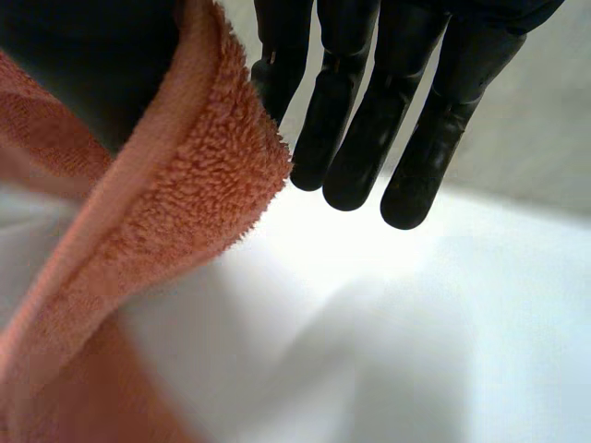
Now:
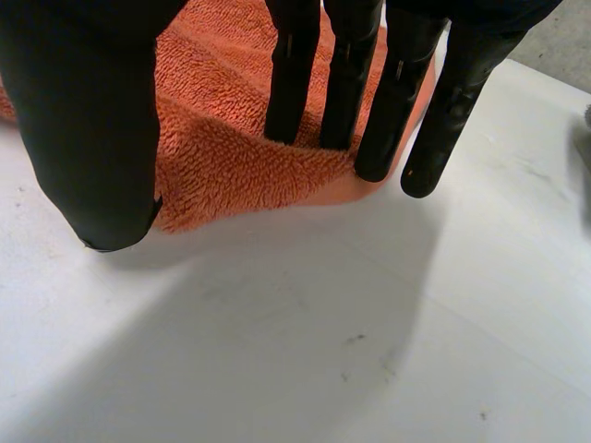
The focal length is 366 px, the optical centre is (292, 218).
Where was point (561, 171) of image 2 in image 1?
out of view
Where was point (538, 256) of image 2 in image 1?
out of view
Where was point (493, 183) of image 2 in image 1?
out of view
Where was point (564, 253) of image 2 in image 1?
out of view
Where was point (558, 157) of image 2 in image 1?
out of view
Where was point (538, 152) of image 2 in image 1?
out of view
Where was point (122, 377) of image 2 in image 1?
out of view
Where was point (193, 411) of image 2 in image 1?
out of view
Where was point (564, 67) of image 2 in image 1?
out of view
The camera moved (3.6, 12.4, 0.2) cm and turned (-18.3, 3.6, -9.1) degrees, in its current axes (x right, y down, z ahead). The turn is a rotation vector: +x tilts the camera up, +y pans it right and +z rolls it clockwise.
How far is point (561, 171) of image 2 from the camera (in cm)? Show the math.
Match in image 1: out of view, so can't triangulate
Estimated depth ≈ 24.6 cm
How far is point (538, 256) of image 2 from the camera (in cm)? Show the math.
Match in image 1: out of view, so can't triangulate
Estimated depth ≈ 16.6 cm
